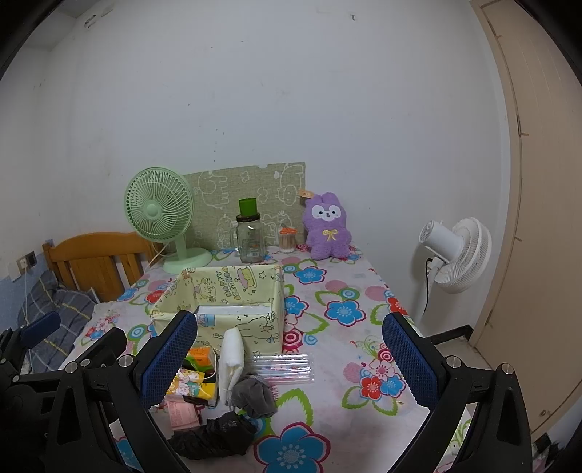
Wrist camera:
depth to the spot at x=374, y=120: 638 millimetres
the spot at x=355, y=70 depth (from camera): 566 millimetres
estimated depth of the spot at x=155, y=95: 560 millimetres
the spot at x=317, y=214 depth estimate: 663 millimetres
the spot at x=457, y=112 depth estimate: 603 millimetres
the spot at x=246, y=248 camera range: 635 millimetres
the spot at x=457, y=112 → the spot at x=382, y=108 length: 385 millimetres
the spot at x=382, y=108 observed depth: 621 millimetres
